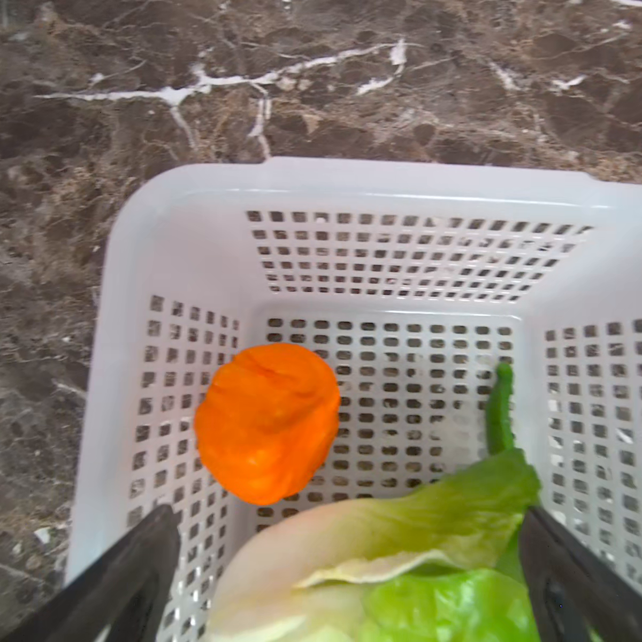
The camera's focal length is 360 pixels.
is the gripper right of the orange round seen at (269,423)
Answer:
yes
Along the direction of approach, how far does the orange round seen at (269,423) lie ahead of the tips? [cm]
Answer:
6.6 cm
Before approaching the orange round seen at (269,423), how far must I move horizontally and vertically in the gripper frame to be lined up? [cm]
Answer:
3.3 cm left and 2.5 cm down
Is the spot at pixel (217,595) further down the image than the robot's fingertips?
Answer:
yes
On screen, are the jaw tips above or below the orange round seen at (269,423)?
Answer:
below
